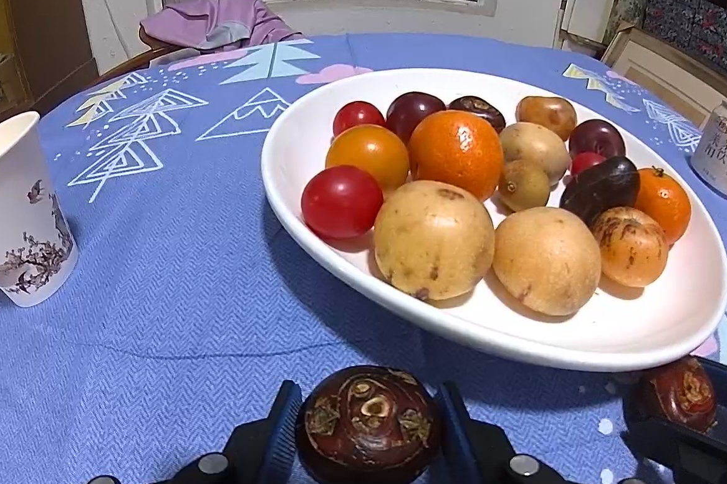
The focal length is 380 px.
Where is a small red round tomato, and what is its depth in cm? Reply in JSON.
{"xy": [343, 198], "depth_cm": 13.6}
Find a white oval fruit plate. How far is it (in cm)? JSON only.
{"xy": [623, 330], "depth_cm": 13.5}
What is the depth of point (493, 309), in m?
0.141
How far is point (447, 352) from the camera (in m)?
0.140
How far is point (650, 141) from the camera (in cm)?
30.3
